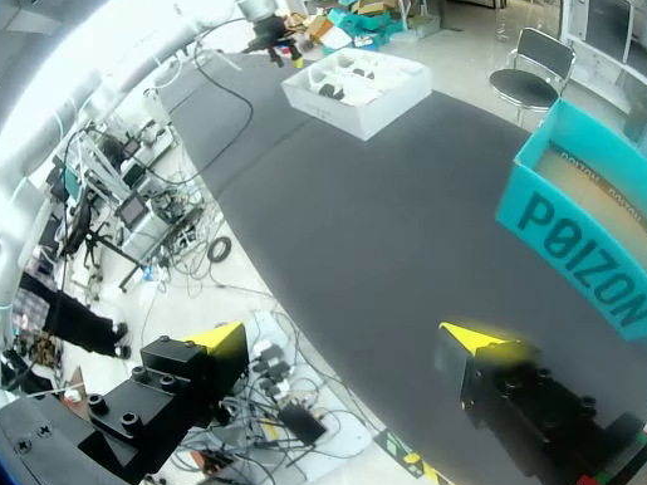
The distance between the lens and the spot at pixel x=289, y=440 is 35.0in.
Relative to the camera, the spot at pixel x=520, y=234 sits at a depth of 15.0in.
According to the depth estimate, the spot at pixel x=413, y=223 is 19.0in from the camera.
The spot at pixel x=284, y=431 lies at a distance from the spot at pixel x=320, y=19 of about 162.7in.
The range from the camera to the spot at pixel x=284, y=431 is 36.1in.
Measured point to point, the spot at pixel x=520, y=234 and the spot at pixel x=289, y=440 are 43.9in apart.
